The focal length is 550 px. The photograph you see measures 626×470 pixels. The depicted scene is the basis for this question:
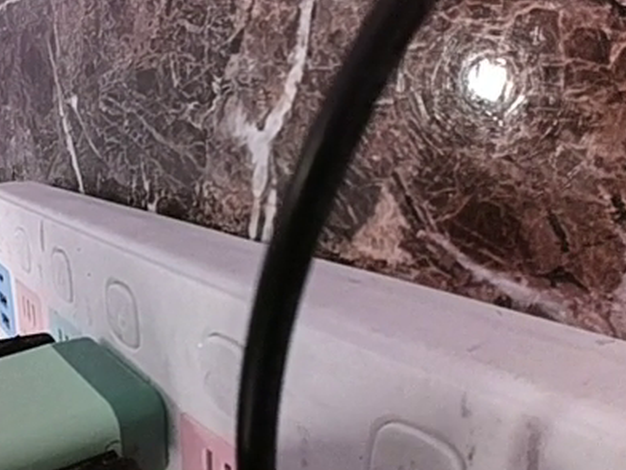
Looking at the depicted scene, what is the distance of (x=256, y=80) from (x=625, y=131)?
8.5 centimetres

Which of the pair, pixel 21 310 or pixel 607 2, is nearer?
pixel 607 2

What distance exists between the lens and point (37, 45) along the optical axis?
0.788 ft

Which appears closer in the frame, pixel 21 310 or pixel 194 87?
pixel 194 87

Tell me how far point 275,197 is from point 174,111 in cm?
5.0

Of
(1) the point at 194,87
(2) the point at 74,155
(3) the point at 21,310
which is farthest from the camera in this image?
(2) the point at 74,155

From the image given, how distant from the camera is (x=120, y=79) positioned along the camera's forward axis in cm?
17.8

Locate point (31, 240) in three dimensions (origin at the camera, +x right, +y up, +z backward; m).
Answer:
(-0.096, -0.002, -0.170)

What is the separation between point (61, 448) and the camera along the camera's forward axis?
98mm

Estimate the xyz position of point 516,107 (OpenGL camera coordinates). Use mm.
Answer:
(34, 21, -85)

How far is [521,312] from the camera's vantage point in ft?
0.29

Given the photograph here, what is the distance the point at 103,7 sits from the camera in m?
0.18

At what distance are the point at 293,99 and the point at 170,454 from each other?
0.09 m

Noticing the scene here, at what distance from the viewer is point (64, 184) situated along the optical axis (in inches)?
8.89

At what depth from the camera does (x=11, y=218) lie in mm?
186

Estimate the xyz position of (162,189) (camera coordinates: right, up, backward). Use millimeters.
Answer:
(-47, 14, -165)

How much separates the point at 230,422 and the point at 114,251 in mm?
53

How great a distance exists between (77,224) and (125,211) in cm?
2.0

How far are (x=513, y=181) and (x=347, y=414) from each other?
1.82 inches

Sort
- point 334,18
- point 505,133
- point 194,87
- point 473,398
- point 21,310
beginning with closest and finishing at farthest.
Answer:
point 473,398 → point 505,133 → point 334,18 → point 194,87 → point 21,310

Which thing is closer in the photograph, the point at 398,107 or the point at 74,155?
the point at 398,107

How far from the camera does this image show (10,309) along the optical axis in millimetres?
198

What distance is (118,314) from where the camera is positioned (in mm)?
126
